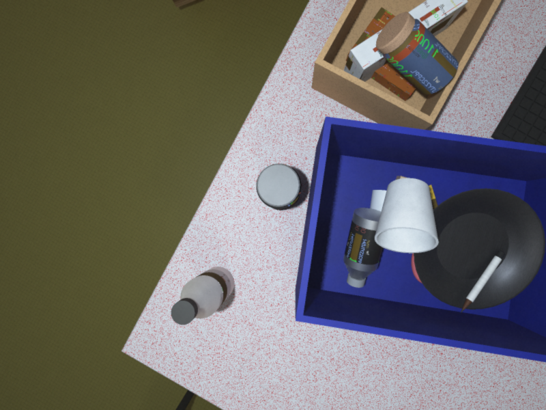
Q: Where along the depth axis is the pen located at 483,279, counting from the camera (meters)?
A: around 0.557 m
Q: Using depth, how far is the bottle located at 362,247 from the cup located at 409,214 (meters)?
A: around 0.154 m
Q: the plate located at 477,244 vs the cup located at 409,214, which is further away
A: the plate
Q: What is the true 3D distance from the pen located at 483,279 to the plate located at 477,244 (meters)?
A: around 0.048 m
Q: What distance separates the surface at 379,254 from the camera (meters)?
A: around 0.647 m
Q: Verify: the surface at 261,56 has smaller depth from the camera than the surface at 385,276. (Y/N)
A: N
